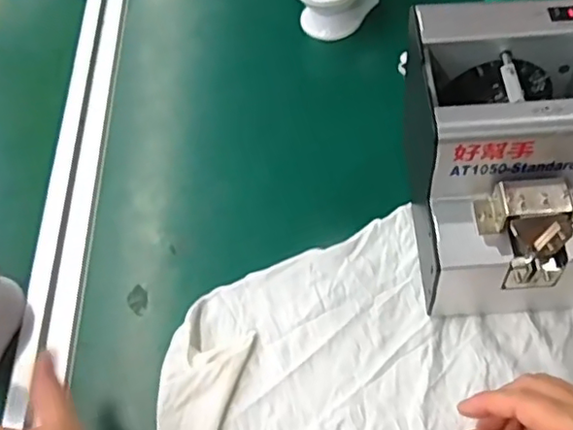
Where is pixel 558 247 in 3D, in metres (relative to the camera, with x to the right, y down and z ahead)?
(0.177, 0.021, 0.371)

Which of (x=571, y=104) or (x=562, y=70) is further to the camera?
(x=562, y=70)

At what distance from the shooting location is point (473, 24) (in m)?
0.403

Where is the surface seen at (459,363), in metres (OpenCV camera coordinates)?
(0.126, 0.108, 0.420)

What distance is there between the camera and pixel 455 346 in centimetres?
42.7

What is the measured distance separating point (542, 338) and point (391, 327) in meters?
0.110

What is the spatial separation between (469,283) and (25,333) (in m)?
0.338

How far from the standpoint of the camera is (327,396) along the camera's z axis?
419 millimetres

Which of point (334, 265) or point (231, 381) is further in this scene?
point (334, 265)

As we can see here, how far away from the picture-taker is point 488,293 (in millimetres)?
434

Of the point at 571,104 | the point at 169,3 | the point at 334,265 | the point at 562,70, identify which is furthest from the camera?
the point at 169,3

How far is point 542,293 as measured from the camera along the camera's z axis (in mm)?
432

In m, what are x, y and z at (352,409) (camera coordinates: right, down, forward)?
(0.047, 0.136, 0.412)

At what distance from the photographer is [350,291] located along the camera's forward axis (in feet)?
1.511

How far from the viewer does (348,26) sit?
61.8cm

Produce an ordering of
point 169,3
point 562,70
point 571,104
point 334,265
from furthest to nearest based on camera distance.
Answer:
point 169,3 → point 334,265 → point 562,70 → point 571,104

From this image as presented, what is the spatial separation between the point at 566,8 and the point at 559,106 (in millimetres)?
91

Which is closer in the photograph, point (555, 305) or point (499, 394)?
point (499, 394)

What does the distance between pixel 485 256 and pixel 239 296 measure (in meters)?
0.193

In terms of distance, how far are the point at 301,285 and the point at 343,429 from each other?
115 millimetres

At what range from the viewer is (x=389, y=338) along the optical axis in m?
0.436

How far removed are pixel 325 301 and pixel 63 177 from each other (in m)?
0.264

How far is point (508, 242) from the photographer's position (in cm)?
38.1
